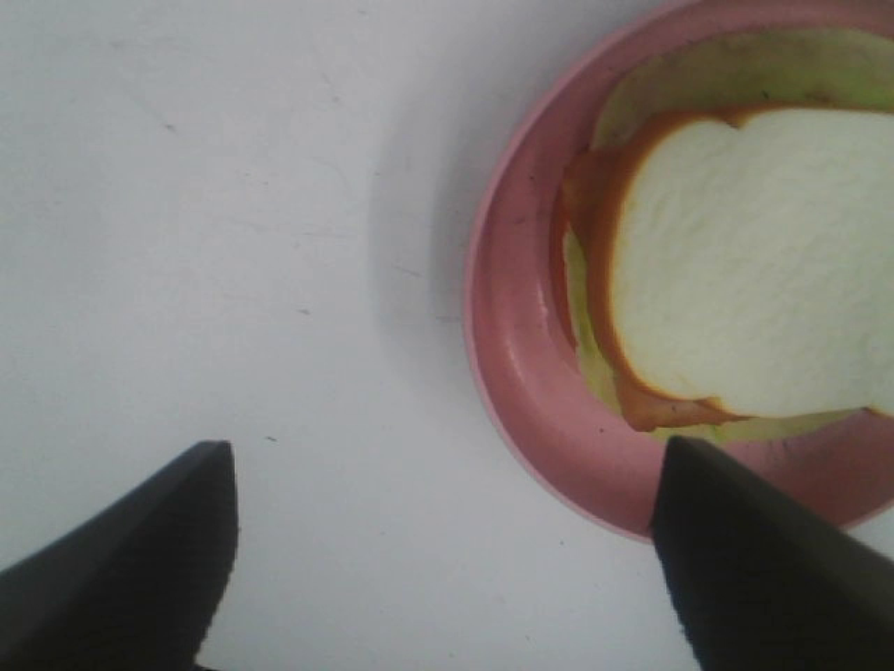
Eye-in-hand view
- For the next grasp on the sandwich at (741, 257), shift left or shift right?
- right
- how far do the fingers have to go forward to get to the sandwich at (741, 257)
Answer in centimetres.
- 11.3cm
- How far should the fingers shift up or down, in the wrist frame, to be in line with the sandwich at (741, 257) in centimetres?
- 0.7cm up
